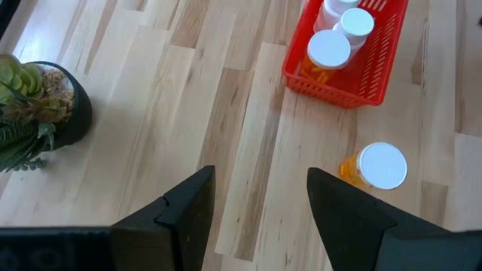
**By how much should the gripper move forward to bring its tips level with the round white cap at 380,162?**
11.4 cm

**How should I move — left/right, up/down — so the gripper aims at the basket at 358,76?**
14.3 cm to the right, 2.2 cm up

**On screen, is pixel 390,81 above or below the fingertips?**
Above

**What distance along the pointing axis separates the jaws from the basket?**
23.4 cm

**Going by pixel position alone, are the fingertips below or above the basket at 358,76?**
Below

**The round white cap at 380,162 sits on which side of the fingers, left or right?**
Right

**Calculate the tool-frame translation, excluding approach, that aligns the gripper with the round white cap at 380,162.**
12.1 cm to the right, 4.6 cm down

